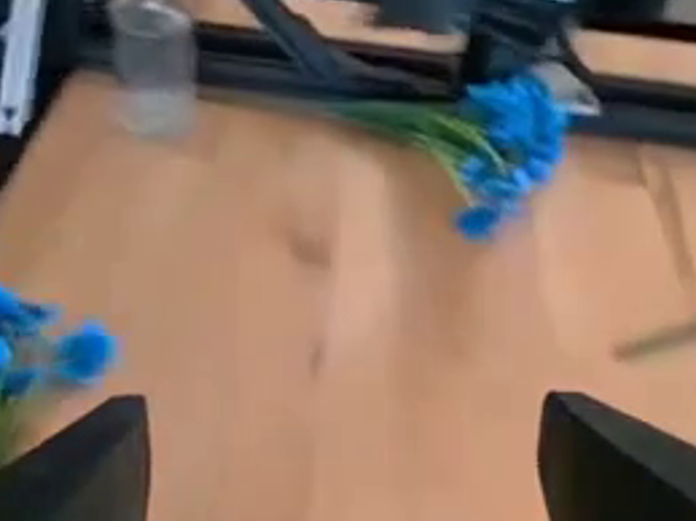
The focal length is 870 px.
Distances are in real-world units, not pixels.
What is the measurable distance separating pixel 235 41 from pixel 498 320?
351 mm

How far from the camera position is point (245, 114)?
0.721 metres

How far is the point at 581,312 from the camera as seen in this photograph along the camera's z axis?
0.589 meters

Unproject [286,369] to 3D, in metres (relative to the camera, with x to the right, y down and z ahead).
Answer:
(-0.038, 0.065, 0.515)

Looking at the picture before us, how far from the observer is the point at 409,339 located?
0.549m

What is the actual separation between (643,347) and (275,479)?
10.15 inches

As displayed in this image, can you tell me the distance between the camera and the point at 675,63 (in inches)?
34.16

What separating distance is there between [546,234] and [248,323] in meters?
0.237

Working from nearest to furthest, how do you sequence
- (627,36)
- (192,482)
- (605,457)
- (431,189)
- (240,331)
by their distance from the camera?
(605,457) < (192,482) < (240,331) < (431,189) < (627,36)

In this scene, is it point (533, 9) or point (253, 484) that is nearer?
point (533, 9)

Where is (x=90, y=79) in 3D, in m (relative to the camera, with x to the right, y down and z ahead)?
(-0.222, -0.156, 0.732)

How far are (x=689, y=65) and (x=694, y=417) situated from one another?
45.0cm

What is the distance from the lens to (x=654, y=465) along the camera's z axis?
0.282 feet

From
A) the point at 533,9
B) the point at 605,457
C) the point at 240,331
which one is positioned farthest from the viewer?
the point at 240,331

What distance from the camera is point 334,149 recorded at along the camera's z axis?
2.283 feet

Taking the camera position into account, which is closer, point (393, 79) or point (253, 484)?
point (253, 484)

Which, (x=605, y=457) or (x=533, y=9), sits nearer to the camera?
(x=605, y=457)

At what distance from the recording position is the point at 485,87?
709 mm

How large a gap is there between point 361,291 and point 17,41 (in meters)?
0.333

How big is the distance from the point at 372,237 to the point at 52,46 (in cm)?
32.0

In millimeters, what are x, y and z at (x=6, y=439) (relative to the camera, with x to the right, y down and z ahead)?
(-183, 96, 444)

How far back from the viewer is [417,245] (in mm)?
619

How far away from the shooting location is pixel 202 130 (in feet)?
2.285
